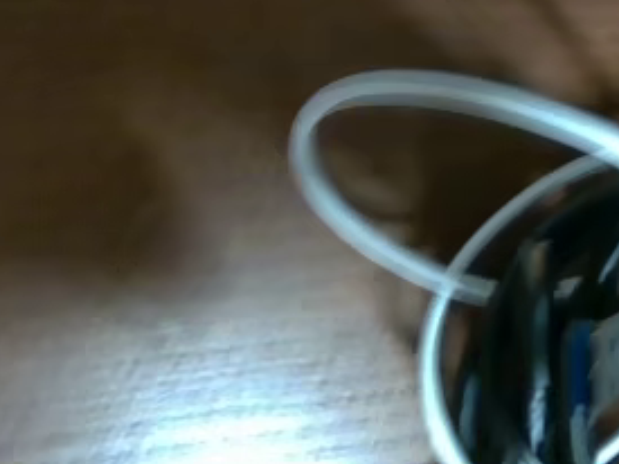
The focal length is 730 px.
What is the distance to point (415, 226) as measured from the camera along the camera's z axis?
0.140 meters

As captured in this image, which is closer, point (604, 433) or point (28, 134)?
point (28, 134)

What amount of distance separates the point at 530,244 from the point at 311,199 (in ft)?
0.133

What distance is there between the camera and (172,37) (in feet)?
0.415

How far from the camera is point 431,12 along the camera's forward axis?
0.440 ft

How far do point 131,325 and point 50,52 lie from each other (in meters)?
0.045

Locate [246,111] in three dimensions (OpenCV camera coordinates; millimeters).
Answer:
(-10, -20, 131)

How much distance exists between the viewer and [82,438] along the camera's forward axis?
0.134 m

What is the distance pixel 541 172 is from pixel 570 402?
0.154ft

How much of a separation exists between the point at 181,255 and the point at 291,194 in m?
0.022

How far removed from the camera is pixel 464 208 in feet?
0.465

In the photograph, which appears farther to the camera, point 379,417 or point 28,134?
point 379,417

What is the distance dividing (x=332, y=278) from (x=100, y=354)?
4.2 centimetres

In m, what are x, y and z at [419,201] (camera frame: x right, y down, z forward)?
(0.021, -0.006, 0.140)

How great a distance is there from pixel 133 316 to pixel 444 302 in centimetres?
5.6

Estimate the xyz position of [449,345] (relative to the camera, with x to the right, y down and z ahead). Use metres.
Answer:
(0.028, 0.023, 0.145)

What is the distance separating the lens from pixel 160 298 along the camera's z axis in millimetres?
133

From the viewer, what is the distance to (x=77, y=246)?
0.129 metres

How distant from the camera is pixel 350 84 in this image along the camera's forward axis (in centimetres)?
13.1

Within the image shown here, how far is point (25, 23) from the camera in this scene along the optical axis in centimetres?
12.2

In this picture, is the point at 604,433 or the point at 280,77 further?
the point at 604,433
